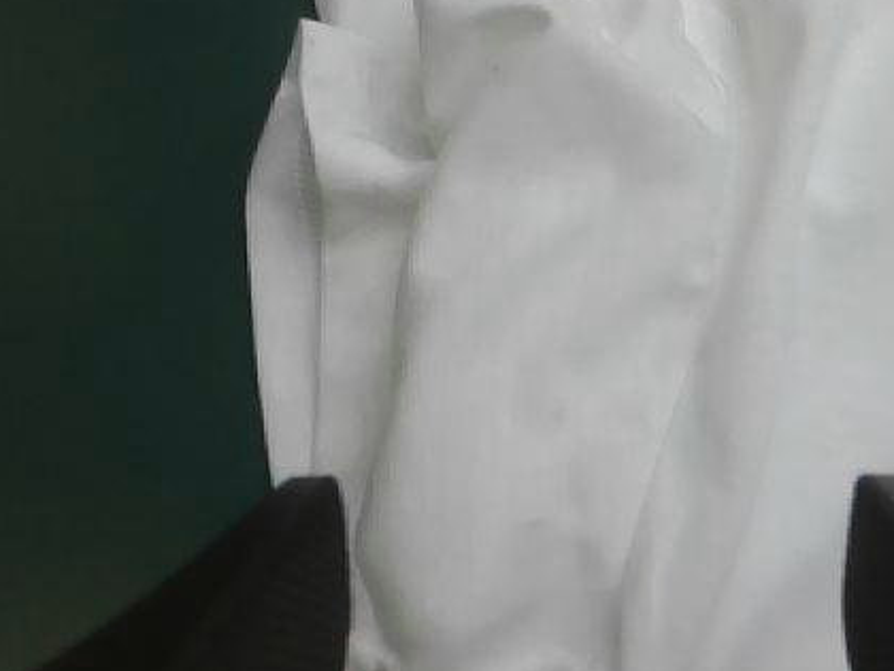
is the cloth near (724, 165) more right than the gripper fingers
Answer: yep
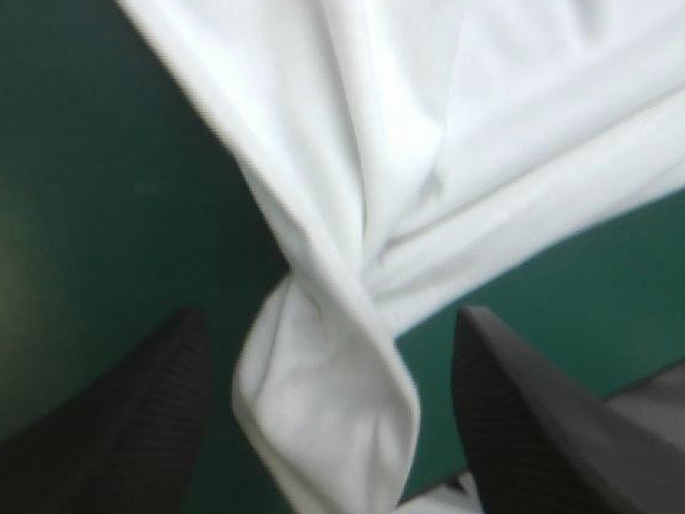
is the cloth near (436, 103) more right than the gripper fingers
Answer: yep
